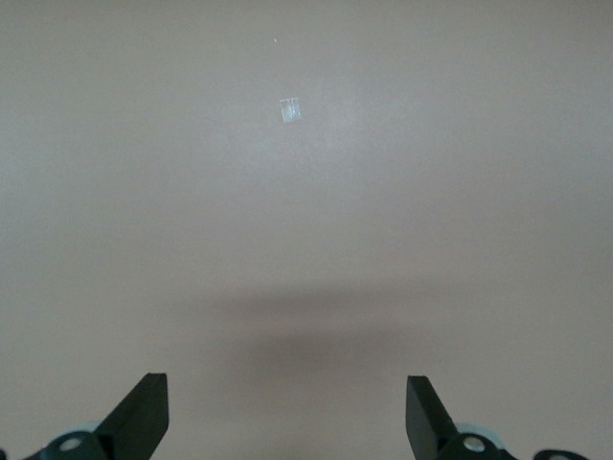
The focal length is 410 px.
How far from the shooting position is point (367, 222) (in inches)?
21.54

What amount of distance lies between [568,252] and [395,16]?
39.2 cm

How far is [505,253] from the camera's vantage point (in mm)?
546

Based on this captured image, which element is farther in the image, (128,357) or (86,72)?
(128,357)

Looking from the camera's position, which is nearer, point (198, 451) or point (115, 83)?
point (115, 83)

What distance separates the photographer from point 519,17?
0.513 metres

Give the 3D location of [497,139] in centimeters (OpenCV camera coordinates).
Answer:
(25.3, -12.0, 53.0)

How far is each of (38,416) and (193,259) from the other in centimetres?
32.8

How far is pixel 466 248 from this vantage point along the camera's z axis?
547mm

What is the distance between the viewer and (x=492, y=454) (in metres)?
0.099

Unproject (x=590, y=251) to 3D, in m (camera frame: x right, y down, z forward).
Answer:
(0.388, 0.029, 0.542)

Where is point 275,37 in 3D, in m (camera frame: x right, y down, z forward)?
(-0.040, -0.251, 0.525)

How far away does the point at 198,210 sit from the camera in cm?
55.2

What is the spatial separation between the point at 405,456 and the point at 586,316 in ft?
1.060

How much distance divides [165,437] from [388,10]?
0.664 metres

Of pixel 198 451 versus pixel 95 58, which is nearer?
pixel 95 58

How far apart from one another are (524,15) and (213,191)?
0.466 meters

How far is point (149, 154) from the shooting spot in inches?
21.51

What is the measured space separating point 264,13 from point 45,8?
28.5 centimetres

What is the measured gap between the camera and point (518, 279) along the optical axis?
549 millimetres

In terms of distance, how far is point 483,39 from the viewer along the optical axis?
20.38 inches
